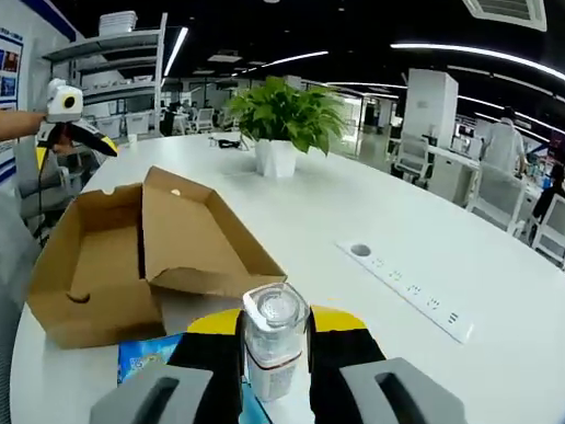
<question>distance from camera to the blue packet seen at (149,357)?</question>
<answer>0.155 m.</answer>
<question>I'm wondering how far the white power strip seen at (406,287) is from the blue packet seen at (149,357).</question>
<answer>0.359 m.</answer>
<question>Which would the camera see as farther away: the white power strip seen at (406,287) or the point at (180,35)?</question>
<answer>The point at (180,35).</answer>
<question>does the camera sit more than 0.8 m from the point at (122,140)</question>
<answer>Yes.</answer>
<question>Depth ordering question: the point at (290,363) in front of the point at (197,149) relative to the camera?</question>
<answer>Yes.</answer>
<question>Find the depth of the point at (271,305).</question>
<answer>0.104 m.</answer>
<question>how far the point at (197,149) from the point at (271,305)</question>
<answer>1.176 m.</answer>
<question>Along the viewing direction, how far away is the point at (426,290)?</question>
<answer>0.309 m.</answer>
